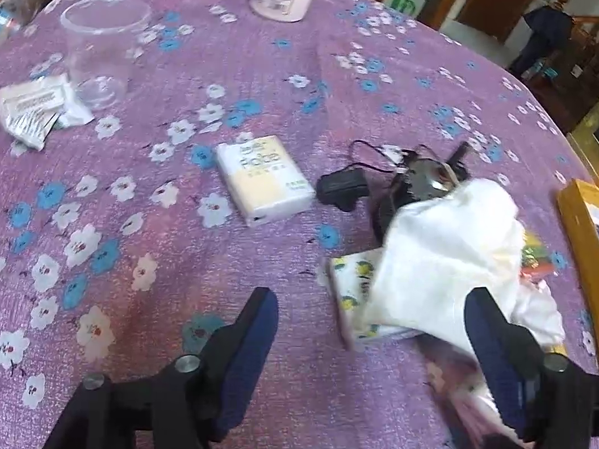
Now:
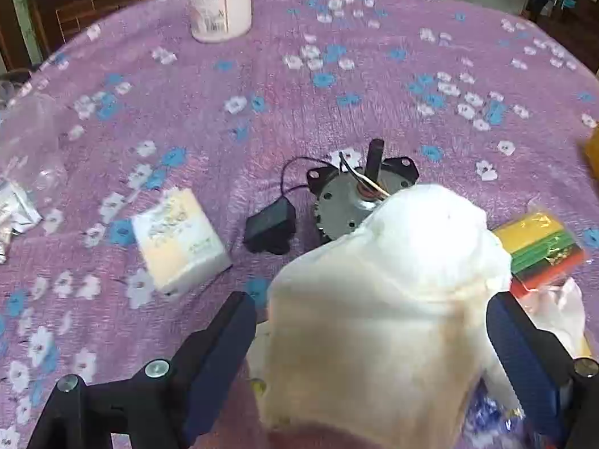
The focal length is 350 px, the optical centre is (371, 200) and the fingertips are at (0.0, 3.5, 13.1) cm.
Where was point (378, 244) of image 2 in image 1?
[464, 209]
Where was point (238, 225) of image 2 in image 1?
[315, 179]
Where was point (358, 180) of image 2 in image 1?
[439, 166]
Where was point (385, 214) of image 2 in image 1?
[470, 190]
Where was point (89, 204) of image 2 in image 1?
[153, 122]
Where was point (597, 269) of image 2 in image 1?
[559, 281]
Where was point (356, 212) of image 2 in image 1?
[431, 188]
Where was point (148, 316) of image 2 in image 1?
[224, 236]
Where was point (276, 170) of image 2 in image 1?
[343, 144]
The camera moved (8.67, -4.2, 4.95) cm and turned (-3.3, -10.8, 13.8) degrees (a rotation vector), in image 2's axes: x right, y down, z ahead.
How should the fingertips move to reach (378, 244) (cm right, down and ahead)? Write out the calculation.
In image 1: (464, 209)
Lens distortion: small
With the camera's turn undone = (464, 209) rotated by (3.3, 10.8, -13.8) degrees = (536, 156)
Shift in x = 536 − 378 = 158 px
Pixels from centre = 536 − 371 = 165 px
Depth = (focal length × move right − pixels from centre × move ahead) / shift = (350 × 8.67 − 165 × 4.95) / 158 = (3034.5 − 816.75) / 158 = 2217.75 / 158 = 14.0 cm
Right of the camera = (x − centre x) × depth / focal length = (378 − 371) × 14.0 / 350 = 0.3 cm
Down from the camera = (y − centre y) × depth / focal length = (244 − 200) × 14.0 / 350 = 1.8 cm
Offset = (right, down, depth) − fingertips = (0.3, 1.8, 14.0) − (0.0, 3.5, 13.1) = (0.3, -1.7, 0.9) cm
Would the fingertips close on that exact spot? maybe
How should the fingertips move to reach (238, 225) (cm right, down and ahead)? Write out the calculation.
In image 1: (315, 179)
Lens distortion: small
With the camera's turn undone = (315, 179) rotated by (3.3, 10.8, -13.8) degrees = (375, 165)
Shift in x = 375 − 238 = 137 px
Pixels from centre = 375 − 371 = 4 px
Depth = (focal length × move right − pixels from centre × move ahead) / shift = (350 × 8.67 − 4 × 4.95) / 137 = (3034.5 − 19.8) / 137 = 3014.7 / 137 = 22.0 cm
Right of the camera ≈ -8.8 cm
Down from the camera ≈ 1.6 cm
Offset = (right, down, depth) − fingertips = (-8.8, 1.6, 22.0) − (0.0, 3.5, 13.1) = (-8.8, -1.9, 8.9) cm
Would the fingertips close on that exact spot? no
